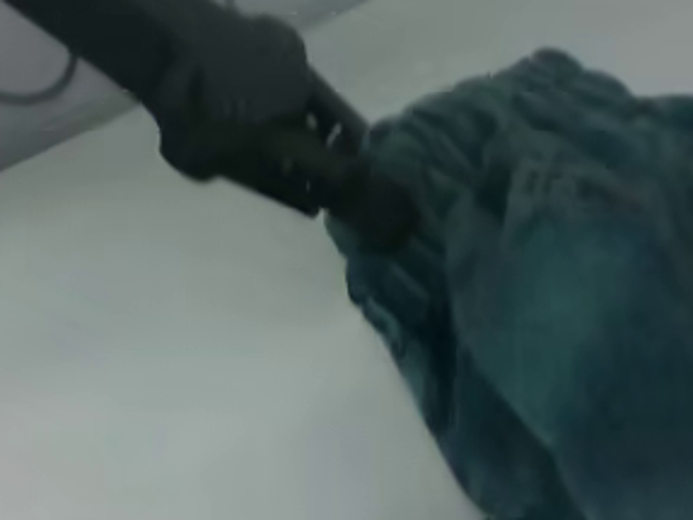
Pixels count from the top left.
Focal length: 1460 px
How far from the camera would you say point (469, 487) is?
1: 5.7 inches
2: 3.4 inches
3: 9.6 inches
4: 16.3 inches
4
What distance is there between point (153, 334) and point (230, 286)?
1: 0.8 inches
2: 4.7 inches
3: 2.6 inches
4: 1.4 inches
4
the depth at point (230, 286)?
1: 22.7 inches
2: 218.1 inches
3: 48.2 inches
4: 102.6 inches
1
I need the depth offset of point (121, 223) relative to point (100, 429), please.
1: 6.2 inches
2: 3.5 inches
1
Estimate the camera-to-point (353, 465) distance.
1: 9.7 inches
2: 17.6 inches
2
